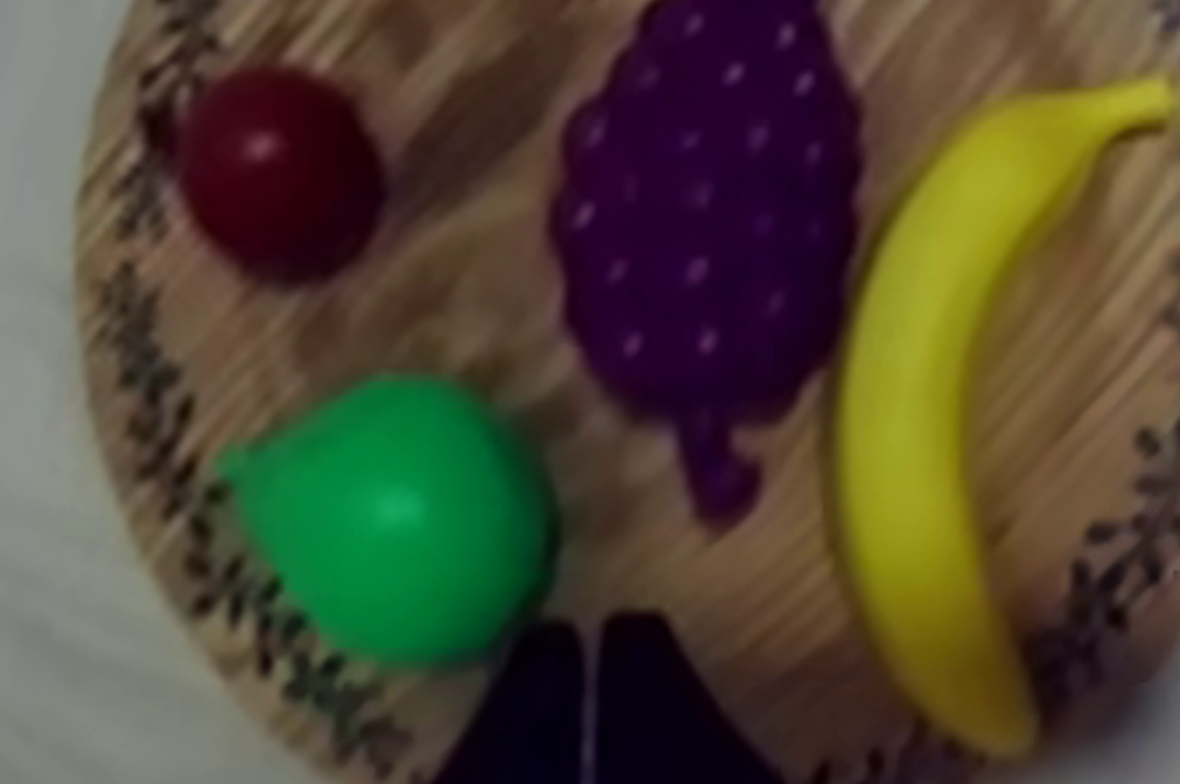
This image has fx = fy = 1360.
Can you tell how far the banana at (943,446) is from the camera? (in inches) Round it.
11
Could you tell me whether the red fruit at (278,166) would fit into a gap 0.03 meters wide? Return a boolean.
false
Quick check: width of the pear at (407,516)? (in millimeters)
67
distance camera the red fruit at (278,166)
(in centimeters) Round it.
32
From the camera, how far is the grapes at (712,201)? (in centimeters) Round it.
28
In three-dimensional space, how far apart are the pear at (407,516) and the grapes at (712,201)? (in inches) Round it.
4
